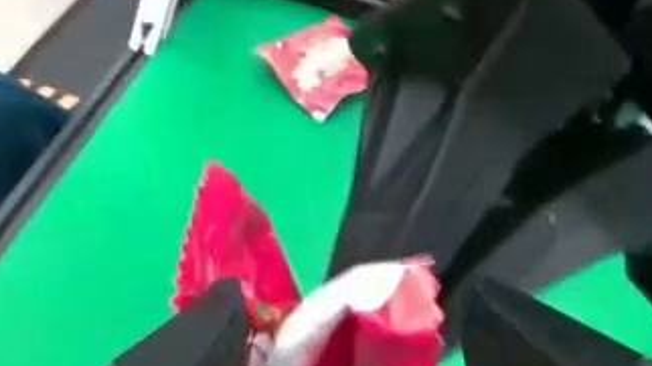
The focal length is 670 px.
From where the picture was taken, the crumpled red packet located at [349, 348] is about 0.103 meters away.
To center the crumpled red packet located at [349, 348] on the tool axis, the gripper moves 0.001 meters to the left and 0.001 meters down.
